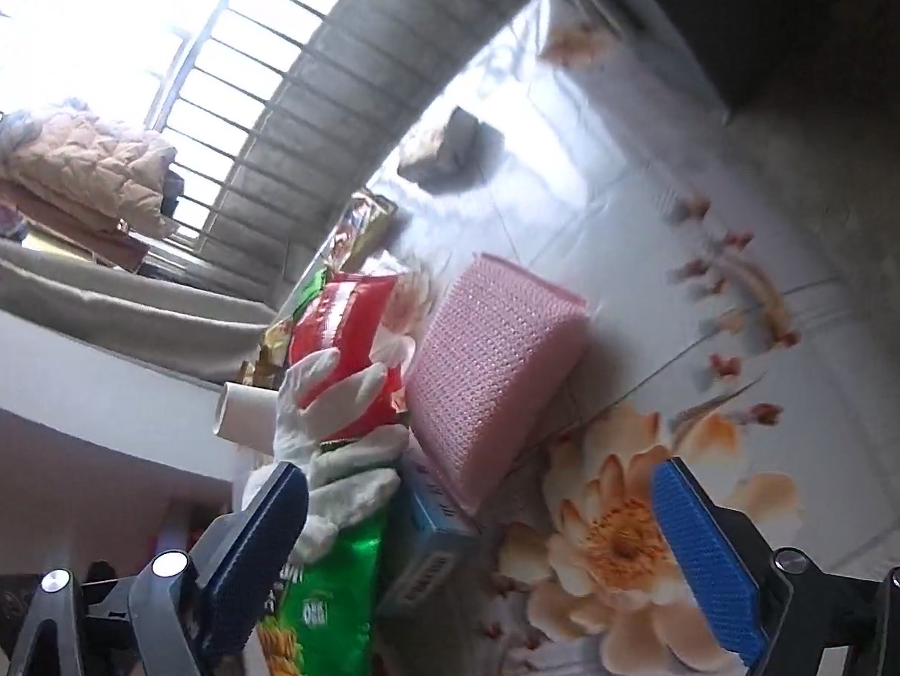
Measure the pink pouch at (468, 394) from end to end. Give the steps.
Real span ≈ 10.4 cm
Edge pixels: (428, 458), (542, 279)
Span in pixels = sqrt((542 - 428)^2 + (458 - 279)^2) = 212 px
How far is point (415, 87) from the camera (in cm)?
179.1
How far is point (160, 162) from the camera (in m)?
1.29
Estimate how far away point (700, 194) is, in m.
0.19
